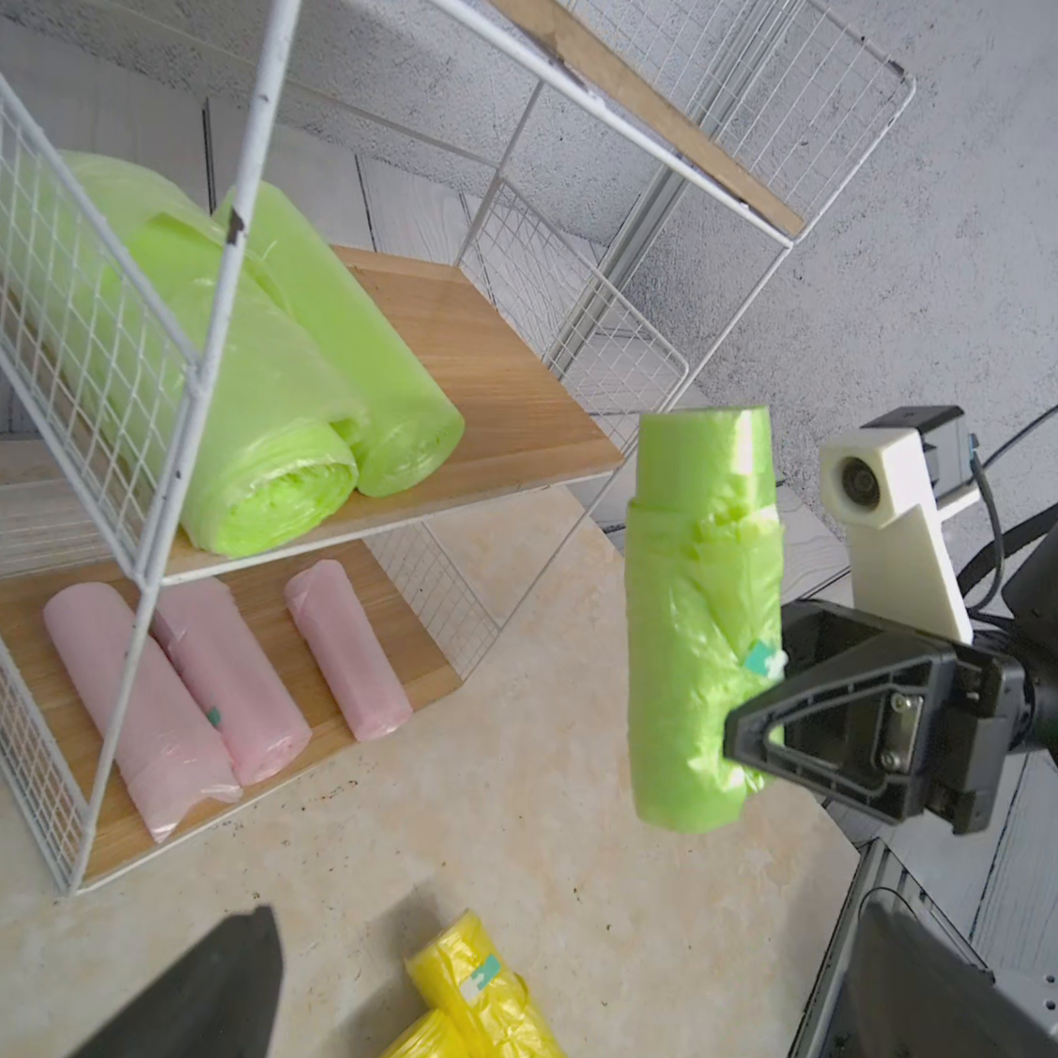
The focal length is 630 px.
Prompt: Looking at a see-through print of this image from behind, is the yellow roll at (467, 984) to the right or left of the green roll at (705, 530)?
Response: right

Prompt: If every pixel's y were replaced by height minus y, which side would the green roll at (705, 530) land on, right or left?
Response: right

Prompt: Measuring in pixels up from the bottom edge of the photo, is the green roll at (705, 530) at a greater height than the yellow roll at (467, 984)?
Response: yes

